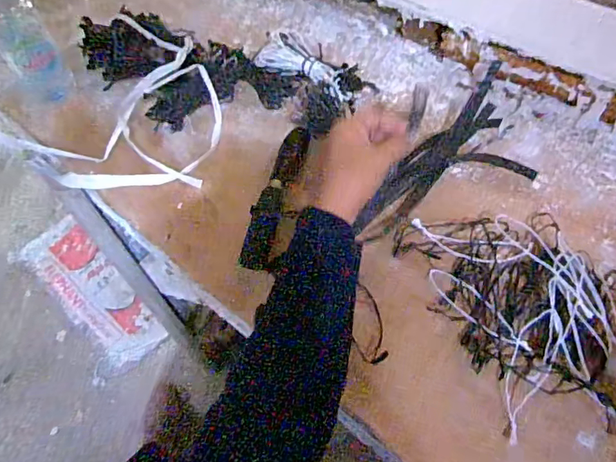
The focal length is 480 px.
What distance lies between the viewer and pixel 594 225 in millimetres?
487

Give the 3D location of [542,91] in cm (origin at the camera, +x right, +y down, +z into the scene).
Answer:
(29.5, -17.5, 58.8)

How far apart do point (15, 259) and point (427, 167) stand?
1338 millimetres

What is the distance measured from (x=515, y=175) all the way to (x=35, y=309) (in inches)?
51.86

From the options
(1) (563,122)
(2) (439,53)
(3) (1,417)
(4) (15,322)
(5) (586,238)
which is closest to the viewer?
(5) (586,238)

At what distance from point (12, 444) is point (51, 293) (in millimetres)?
397

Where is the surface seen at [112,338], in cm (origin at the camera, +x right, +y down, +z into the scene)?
(-52.3, 28.8, 129.3)

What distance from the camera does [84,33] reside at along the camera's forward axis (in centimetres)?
65.2

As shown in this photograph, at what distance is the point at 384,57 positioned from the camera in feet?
2.151

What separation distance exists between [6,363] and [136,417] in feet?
1.255

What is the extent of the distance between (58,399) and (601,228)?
126.0 centimetres

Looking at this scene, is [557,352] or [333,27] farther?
[333,27]

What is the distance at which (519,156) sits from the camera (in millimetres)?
537

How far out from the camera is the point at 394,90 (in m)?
0.619

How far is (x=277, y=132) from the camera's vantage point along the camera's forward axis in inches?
24.43

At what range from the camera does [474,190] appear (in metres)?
0.524

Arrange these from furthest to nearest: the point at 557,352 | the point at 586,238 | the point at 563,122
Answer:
the point at 563,122 → the point at 586,238 → the point at 557,352

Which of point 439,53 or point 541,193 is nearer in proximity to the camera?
point 541,193

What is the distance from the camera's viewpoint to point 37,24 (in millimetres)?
606

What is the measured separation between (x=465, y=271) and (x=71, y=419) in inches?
43.50

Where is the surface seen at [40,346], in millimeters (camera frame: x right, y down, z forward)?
(-718, 310, 1296)

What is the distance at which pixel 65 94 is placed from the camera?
0.659 meters

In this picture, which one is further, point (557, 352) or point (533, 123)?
point (533, 123)
